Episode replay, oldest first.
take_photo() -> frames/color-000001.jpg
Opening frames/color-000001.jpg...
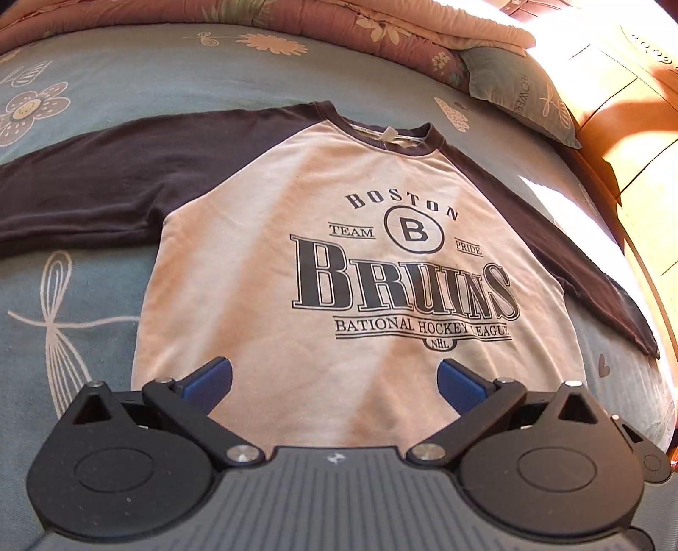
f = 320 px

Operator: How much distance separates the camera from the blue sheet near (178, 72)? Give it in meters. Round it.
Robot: 0.33 meters
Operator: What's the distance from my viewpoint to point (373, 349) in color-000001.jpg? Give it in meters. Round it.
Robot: 0.20 meters
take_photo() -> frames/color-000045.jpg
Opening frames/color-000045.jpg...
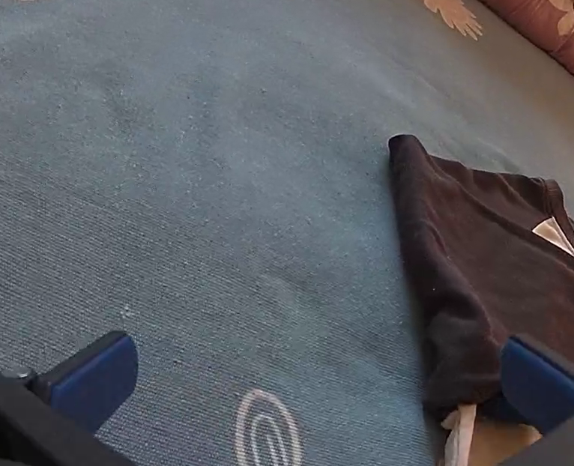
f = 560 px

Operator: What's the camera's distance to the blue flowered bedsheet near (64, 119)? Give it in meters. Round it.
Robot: 0.23 meters
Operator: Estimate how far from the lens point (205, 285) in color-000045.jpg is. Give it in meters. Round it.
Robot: 0.23 meters
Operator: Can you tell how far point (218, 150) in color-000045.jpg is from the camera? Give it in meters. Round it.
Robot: 0.27 meters
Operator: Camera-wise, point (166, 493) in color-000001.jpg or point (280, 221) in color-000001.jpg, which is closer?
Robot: point (166, 493) in color-000001.jpg
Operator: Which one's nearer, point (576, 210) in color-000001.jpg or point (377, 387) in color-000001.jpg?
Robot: point (377, 387) in color-000001.jpg
